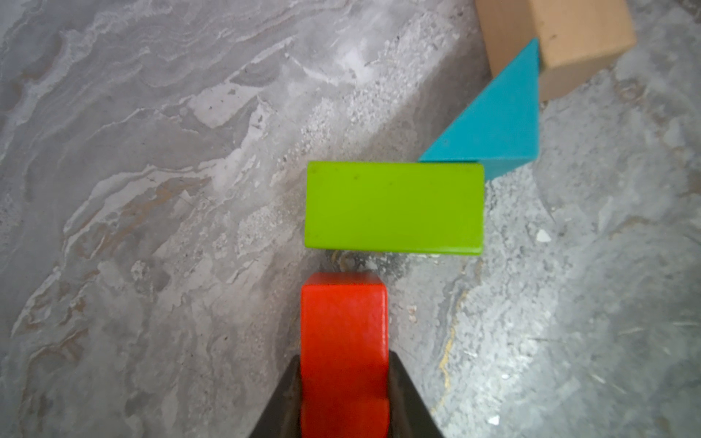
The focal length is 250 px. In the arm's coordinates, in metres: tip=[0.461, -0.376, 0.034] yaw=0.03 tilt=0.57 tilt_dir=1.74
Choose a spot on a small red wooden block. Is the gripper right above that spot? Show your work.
Small red wooden block: at (344, 342)
Going straight down, the gripper lands at: (344, 362)
Gap right in the image ~ 0.002 m
Gap up in the image ~ 0.014 m
Image right, in the arm's axes = (cos(yaw), sin(yaw)) = (cos(0.03), sin(0.03)) = (1.000, 0.030)
Image up, in the arm's axes = (-sin(yaw), cos(yaw)) = (-0.030, 1.000)
Move = gap right * image right + gap up * image up = 0.002 * (1.000, 0.030) + 0.014 * (-0.030, 1.000) = (0.002, 0.014) m
Target = tip + move = (0.461, -0.376) + (0.002, 0.014) = (0.463, -0.362) m
Length of the move = sqrt(0.002**2 + 0.014**2) = 0.014 m
Lined up (within 0.02 m)? 0.014 < 0.02, so yes
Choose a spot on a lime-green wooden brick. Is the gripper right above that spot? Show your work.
Lime-green wooden brick: at (395, 207)
Going straight down, the gripper lands at: (344, 362)
Gap right in the image ~ 0.019 m
Gap up in the image ~ 0.054 m
Image right, in the arm's axes = (cos(yaw), sin(yaw)) = (cos(0.03), sin(0.03)) = (1.000, 0.030)
Image up, in the arm's axes = (-sin(yaw), cos(yaw)) = (-0.030, 1.000)
Move = gap right * image right + gap up * image up = 0.019 * (1.000, 0.030) + 0.054 * (-0.030, 1.000) = (0.017, 0.055) m
Target = tip + move = (0.461, -0.376) + (0.017, 0.055) = (0.478, -0.321) m
Length of the move = sqrt(0.017**2 + 0.055**2) = 0.058 m
Lined up (within 0.02 m)? 0.058 >= 0.02, so no
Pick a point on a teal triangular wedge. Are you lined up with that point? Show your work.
Teal triangular wedge: at (493, 125)
Going straight down, the gripper lands at: (344, 362)
Gap right in the image ~ 0.052 m
Gap up in the image ~ 0.079 m
Image right, in the arm's axes = (cos(yaw), sin(yaw)) = (cos(0.03), sin(0.03)) = (1.000, 0.030)
Image up, in the arm's axes = (-sin(yaw), cos(yaw)) = (-0.030, 1.000)
Move = gap right * image right + gap up * image up = 0.052 * (1.000, 0.030) + 0.079 * (-0.030, 1.000) = (0.050, 0.081) m
Target = tip + move = (0.461, -0.376) + (0.050, 0.081) = (0.511, -0.295) m
Length of the move = sqrt(0.050**2 + 0.081**2) = 0.095 m
Lined up (within 0.02 m)? 0.095 >= 0.02, so no
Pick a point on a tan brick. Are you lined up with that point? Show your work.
Tan brick: at (568, 33)
Going straight down, the gripper lands at: (344, 362)
Gap right in the image ~ 0.075 m
Gap up in the image ~ 0.106 m
Image right, in the arm's axes = (cos(yaw), sin(yaw)) = (cos(0.03), sin(0.03)) = (1.000, 0.030)
Image up, in the arm's axes = (-sin(yaw), cos(yaw)) = (-0.030, 1.000)
Move = gap right * image right + gap up * image up = 0.075 * (1.000, 0.030) + 0.106 * (-0.030, 1.000) = (0.072, 0.108) m
Target = tip + move = (0.461, -0.376) + (0.072, 0.108) = (0.533, -0.268) m
Length of the move = sqrt(0.072**2 + 0.108**2) = 0.130 m
Lined up (within 0.02 m)? 0.130 >= 0.02, so no
